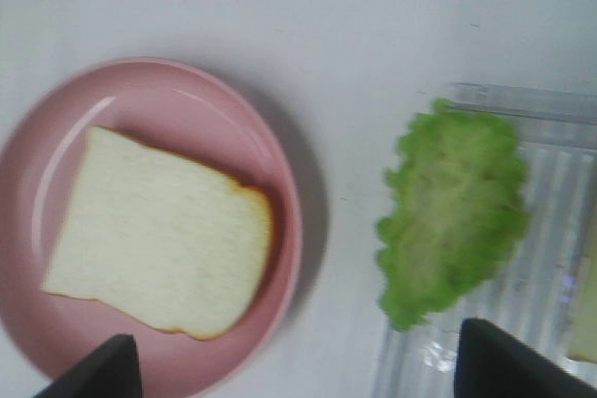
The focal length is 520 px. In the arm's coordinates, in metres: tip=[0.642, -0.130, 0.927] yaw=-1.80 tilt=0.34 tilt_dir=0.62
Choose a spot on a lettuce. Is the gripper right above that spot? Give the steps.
Lettuce: pixel (457, 222)
Going straight down, the gripper lands at: (364, 240)
Offset right in the picture ≈ 0.049 m
Offset up in the picture ≈ 0.015 m
Picture right, in the arm's axes = (cos(yaw), sin(yaw)) = (cos(-1.80), sin(-1.80)) = (-0.227, -0.974)
Picture up, in the arm's axes = (-sin(yaw), cos(yaw)) = (0.974, -0.227)
Move = offset right · picture right + offset up · picture up = 0.049 · (-0.227, -0.974) + 0.015 · (0.974, -0.227) = (0.003, -0.051) m
Target = tip + move = (0.642, -0.130) + (0.003, -0.051) = (0.645, -0.181) m
Length of the move = √(0.003² + (-0.051)²) = 0.051 m
Lined up (within 0.02 m)? 0.051 ≥ 0.02, so no
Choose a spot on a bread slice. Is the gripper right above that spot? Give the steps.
Bread slice: pixel (165, 238)
Going straight down, the gripper lands at: (364, 240)
Offset right in the picture ≈ -0.114 m
Offset up in the picture ≈ -0.001 m
Picture right, in the arm's axes = (cos(yaw), sin(yaw)) = (cos(-1.80), sin(-1.80)) = (-0.227, -0.974)
Picture up, in the arm's axes = (-sin(yaw), cos(yaw)) = (0.974, -0.227)
Move = offset right · picture right + offset up · picture up = -0.114 · (-0.227, -0.974) + (-0.001) · (0.974, -0.227) = (0.025, 0.111) m
Target = tip + move = (0.642, -0.130) + (0.025, 0.111) = (0.667, -0.019) m
Length of the move = √(0.025² + 0.111²) = 0.114 m
Lined up (within 0.02 m)? 0.114 ≥ 0.02, so no
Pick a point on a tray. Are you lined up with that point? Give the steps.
Tray: pixel (568, 132)
Going straight down, the gripper lands at: (364, 240)
Offset right in the picture ≈ 0.104 m
Offset up in the picture ≈ 0.061 m
Picture right, in the arm's axes = (cos(yaw), sin(yaw)) = (cos(-1.80), sin(-1.80)) = (-0.227, -0.974)
Picture up, in the arm's axes = (-sin(yaw), cos(yaw)) = (0.974, -0.227)
Move = offset right · picture right + offset up · picture up = 0.104 · (-0.227, -0.974) + 0.061 · (0.974, -0.227) = (0.036, -0.115) m
Target = tip + move = (0.642, -0.130) + (0.036, -0.115) = (0.678, -0.245) m
Length of the move = √(0.036² + (-0.115)²) = 0.121 m
Lined up (within 0.02 m)? 0.121 ≥ 0.02, so no
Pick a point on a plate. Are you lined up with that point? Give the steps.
Plate: pixel (167, 104)
Going straight down, the gripper lands at: (364, 240)
Offset right in the picture ≈ -0.122 m
Offset up in the picture ≈ 0.078 m
Picture right, in the arm's axes = (cos(yaw), sin(yaw)) = (cos(-1.80), sin(-1.80)) = (-0.227, -0.974)
Picture up, in the arm's axes = (-sin(yaw), cos(yaw)) = (0.974, -0.227)
Move = offset right · picture right + offset up · picture up = -0.122 · (-0.227, -0.974) + 0.078 · (0.974, -0.227) = (0.104, 0.101) m
Target = tip + move = (0.642, -0.130) + (0.104, 0.101) = (0.746, -0.029) m
Length of the move = √(0.104² + 0.101²) = 0.145 m
Lined up (within 0.02 m)? 0.145 ≥ 0.02, so no
